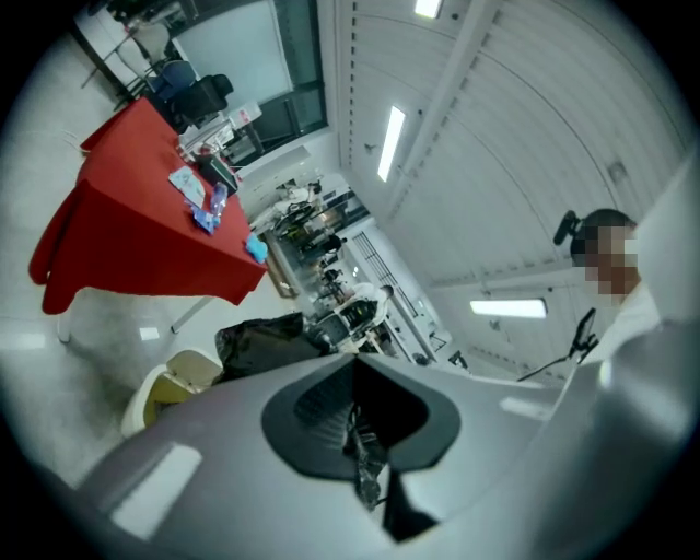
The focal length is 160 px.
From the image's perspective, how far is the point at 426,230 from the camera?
2.978m

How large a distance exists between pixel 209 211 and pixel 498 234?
2604mm

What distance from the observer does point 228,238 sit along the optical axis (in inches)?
22.46

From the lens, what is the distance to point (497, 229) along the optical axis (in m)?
1.587

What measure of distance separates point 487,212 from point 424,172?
1095 mm

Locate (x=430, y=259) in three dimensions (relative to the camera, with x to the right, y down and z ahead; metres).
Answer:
(1.710, -0.314, 3.398)

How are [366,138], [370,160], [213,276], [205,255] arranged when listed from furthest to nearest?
[370,160], [366,138], [213,276], [205,255]

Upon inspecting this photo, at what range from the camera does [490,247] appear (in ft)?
5.981

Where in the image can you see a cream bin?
(165, 385)

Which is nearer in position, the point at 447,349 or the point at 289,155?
the point at 289,155

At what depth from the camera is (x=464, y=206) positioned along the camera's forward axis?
1880mm

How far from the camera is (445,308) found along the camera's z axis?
12.124ft

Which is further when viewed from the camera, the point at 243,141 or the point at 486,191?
the point at 243,141

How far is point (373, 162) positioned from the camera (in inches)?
123.23

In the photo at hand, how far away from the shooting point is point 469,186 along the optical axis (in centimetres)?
162.3

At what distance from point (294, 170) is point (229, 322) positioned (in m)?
2.976

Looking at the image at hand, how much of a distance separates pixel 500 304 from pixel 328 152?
4.517 meters

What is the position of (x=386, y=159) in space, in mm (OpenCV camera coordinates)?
(507, -1691, 2111)
